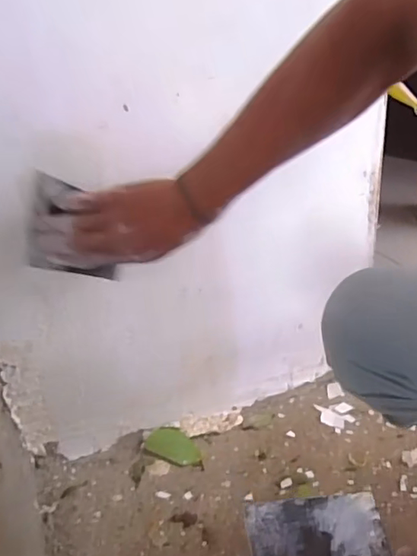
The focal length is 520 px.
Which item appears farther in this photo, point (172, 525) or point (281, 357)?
point (281, 357)

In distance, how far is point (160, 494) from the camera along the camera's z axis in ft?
2.08

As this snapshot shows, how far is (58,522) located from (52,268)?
28.3cm

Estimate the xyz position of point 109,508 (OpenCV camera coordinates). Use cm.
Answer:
(-11.1, 26.7, 61.9)

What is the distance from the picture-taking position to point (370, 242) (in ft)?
2.43

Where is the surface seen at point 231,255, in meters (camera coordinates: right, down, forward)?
(0.032, -0.029, 0.676)

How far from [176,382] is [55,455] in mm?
171

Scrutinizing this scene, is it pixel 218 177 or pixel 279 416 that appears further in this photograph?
pixel 279 416

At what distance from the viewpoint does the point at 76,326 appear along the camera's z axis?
2.050ft

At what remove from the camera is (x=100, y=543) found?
0.57 meters

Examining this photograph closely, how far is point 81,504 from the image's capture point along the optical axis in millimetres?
624

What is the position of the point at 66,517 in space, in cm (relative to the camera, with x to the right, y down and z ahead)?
(-15.6, 27.0, 60.6)

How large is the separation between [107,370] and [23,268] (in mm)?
168

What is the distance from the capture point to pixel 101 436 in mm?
689

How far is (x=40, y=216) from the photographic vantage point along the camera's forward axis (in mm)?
546

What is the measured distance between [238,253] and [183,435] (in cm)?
25.7

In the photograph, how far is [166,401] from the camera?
2.346 ft

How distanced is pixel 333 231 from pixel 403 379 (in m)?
0.34

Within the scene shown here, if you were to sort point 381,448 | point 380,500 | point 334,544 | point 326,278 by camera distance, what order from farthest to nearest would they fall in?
point 326,278
point 381,448
point 380,500
point 334,544

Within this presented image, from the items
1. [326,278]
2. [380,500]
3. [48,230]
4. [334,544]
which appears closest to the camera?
[334,544]

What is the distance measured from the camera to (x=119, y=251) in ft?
1.69

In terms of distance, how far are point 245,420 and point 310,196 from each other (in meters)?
0.33
